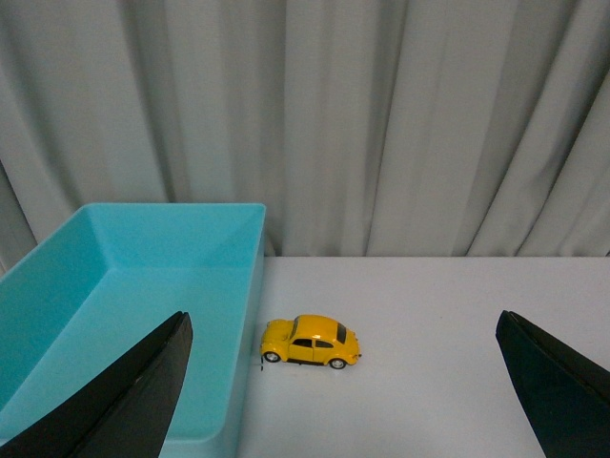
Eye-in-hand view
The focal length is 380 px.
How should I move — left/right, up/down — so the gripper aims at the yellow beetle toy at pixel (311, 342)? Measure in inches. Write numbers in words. Left: zero inches; down: nine inches
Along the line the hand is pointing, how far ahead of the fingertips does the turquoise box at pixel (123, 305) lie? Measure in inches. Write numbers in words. Eleven inches
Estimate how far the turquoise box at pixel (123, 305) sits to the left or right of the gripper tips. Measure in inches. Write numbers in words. Left: nine inches
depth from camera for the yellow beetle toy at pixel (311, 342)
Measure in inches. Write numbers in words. Fifteen inches
